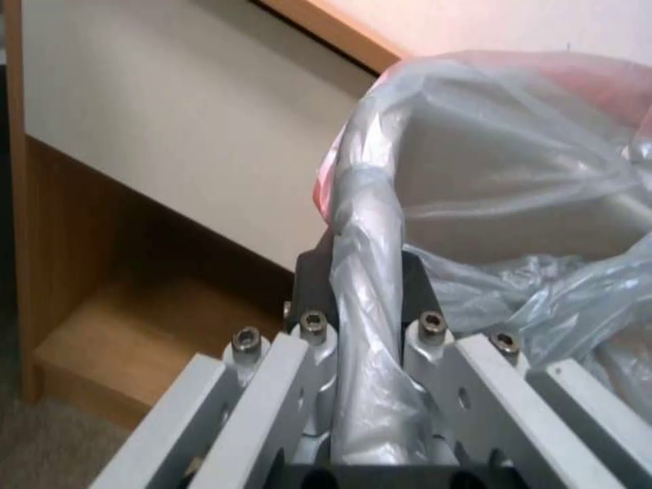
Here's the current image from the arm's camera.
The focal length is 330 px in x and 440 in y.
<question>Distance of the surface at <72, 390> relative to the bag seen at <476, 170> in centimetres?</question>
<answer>48.2</answer>
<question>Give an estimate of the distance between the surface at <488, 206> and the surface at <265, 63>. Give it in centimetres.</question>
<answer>16.9</answer>
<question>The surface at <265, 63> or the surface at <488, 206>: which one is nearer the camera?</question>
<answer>surface at <488, 206></answer>
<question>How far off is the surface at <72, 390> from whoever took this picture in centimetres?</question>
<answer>40.2</answer>
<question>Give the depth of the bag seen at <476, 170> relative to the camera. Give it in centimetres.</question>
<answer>15.1</answer>
